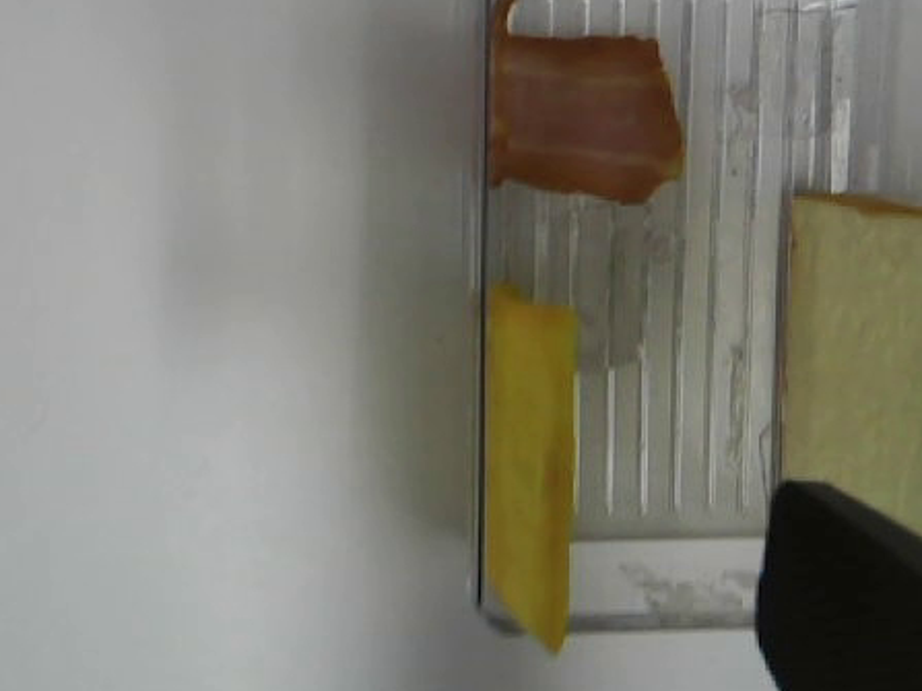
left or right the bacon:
right
